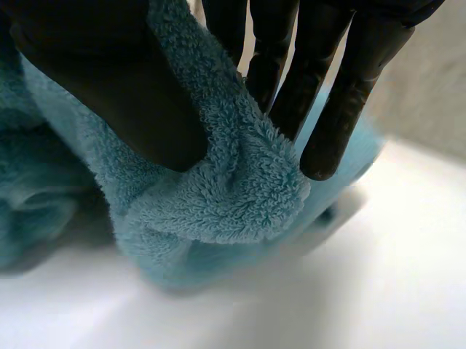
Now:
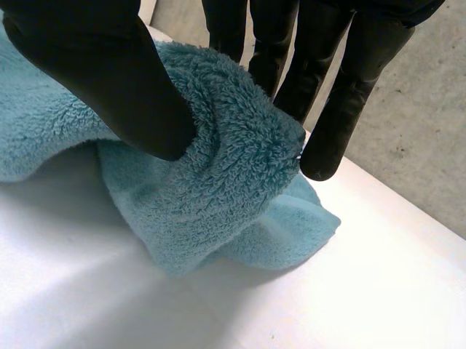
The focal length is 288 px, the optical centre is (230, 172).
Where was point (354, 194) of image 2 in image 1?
[455, 191]
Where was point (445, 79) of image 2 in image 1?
out of view
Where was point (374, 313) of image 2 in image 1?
out of view
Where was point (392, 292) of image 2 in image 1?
out of view
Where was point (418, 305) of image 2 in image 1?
out of view
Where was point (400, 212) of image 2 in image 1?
out of view
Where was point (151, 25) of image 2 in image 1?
hidden
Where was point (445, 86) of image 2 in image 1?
out of view
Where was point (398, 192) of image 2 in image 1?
out of view
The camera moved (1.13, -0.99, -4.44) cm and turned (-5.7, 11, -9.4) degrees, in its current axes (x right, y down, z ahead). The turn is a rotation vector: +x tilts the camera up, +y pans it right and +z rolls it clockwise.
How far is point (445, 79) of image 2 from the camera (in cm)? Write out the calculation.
In image 1: out of view, so can't triangulate
Depth by eye: about 51.9 cm
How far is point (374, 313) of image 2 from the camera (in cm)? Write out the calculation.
In image 1: out of view, so can't triangulate
Depth by eye: about 27.9 cm
